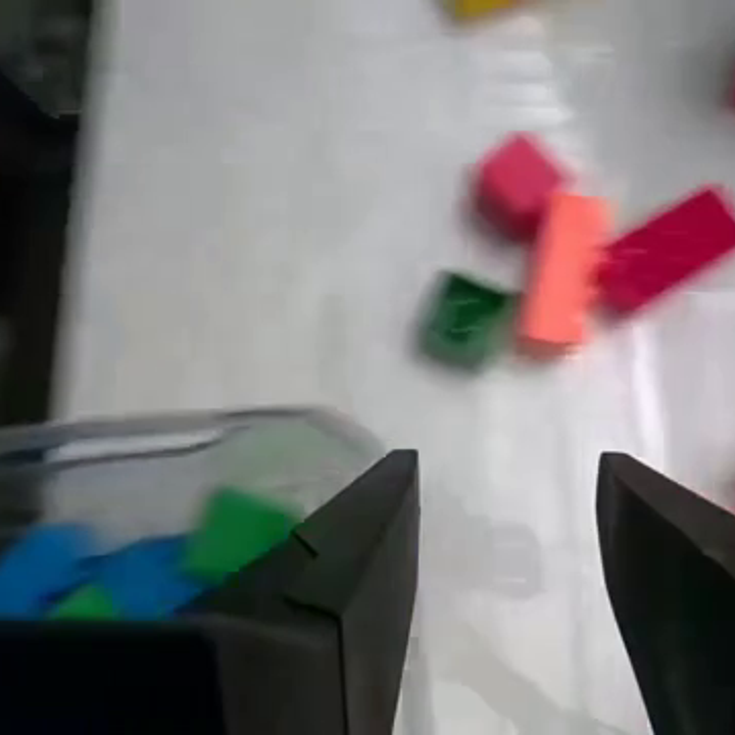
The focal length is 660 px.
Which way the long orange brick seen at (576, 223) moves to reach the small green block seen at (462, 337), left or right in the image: left.
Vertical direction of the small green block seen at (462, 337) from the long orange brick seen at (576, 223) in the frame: down
